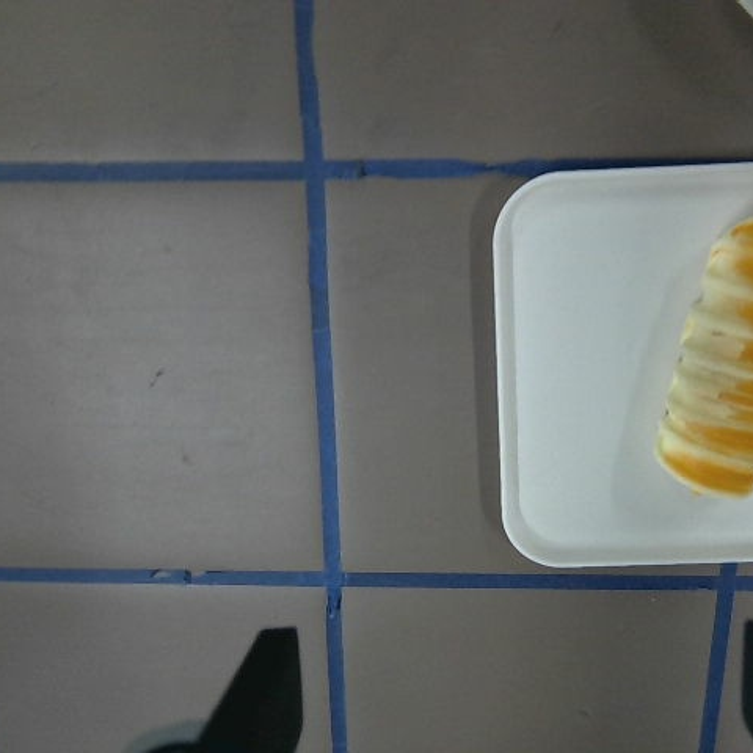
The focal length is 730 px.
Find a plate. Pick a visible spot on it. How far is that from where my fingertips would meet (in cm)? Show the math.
Where the fingertips would meet: at (518, 644), depth ~ 16.0 cm
Plate: at (601, 251), depth ~ 38.1 cm
Forward = object depth - fingertip depth = 38.1 - 16.0 = 22.1 cm
Right of the fingertips ~ 5.9 cm
Down from the fingertips ~ -12.3 cm
Distance = sqrt(forward**2 + right**2 + down**2) = sqrt(22.1**2 + 5.9**2 + (-12.3)**2) = 26.0 cm
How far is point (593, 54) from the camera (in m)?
0.357
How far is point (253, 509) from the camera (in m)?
0.429
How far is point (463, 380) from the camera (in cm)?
40.4
